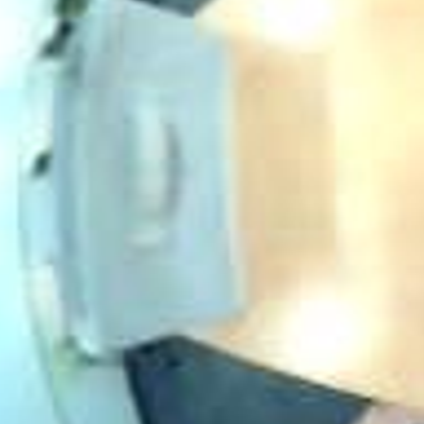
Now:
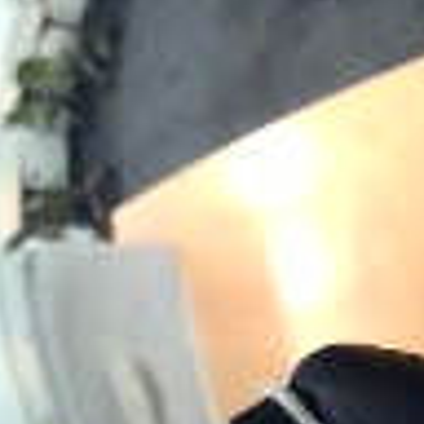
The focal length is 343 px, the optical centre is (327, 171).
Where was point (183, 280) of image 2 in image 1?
[226, 60]
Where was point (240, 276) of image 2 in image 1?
[291, 31]
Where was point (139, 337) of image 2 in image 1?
[173, 93]
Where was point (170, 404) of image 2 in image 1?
[188, 176]
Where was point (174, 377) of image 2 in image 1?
[199, 148]
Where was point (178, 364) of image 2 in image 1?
[207, 136]
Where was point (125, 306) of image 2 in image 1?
[167, 58]
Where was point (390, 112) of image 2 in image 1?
out of view
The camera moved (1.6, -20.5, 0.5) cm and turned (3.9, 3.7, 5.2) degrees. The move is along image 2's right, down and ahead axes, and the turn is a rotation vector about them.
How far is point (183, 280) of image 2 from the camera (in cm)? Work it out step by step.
Match in image 1: (226, 60)
Lens distortion: too large to triangulate
Depth by eye: about 34.7 cm
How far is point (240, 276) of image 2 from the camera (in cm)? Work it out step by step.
Match in image 1: (291, 31)
Lens distortion: too large to triangulate
Depth by eye: about 30.7 cm
